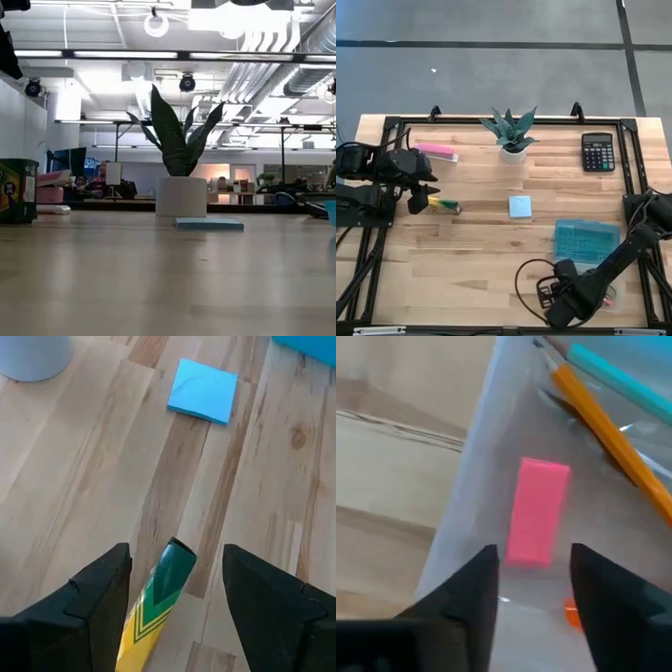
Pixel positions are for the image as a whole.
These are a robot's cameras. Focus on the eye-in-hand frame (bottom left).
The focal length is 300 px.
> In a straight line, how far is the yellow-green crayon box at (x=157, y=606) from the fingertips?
13.4 cm
